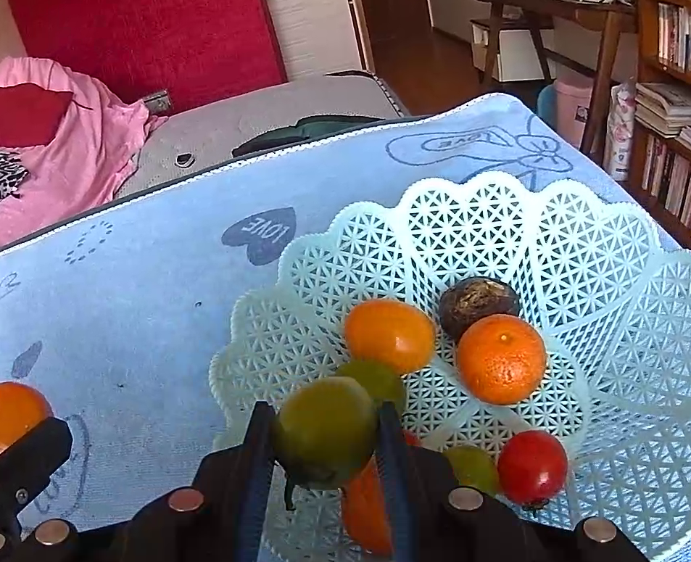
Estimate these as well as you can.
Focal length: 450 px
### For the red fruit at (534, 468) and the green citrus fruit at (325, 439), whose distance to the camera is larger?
Farther: the red fruit

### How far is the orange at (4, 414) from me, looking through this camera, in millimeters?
122 millimeters or so.

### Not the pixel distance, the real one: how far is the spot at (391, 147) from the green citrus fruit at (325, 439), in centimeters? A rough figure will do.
Around 35 centimeters.

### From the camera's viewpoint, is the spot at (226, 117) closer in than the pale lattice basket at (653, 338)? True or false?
False

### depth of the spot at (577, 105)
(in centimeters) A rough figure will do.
The depth is 171 centimeters.

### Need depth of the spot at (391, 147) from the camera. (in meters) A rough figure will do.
0.41 meters from the camera.

